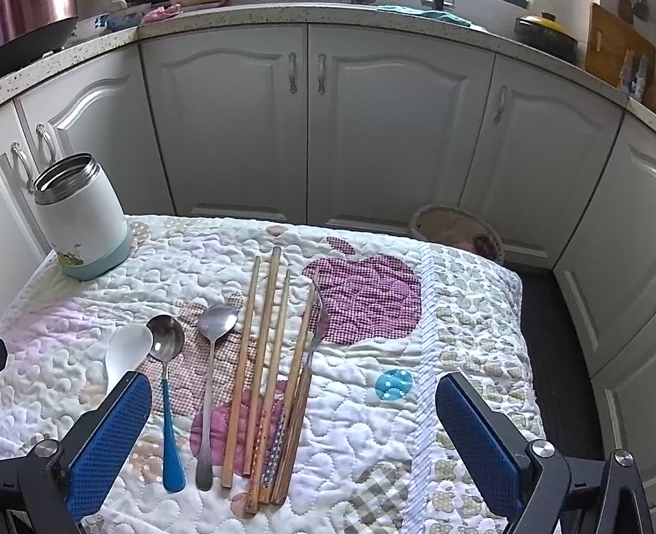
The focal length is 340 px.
Of pixel x=106, y=128 and the fork located at x=319, y=324, the one nearer the lens is the fork located at x=319, y=324.
In the real scene, the fork located at x=319, y=324 and pixel x=106, y=128 are separated by 725 mm, point to point.
The segment joining pixel x=36, y=77 and pixel x=417, y=129 has a length of 870 mm.
Of pixel x=36, y=77 and pixel x=110, y=475, nearest the camera position is pixel x=110, y=475.
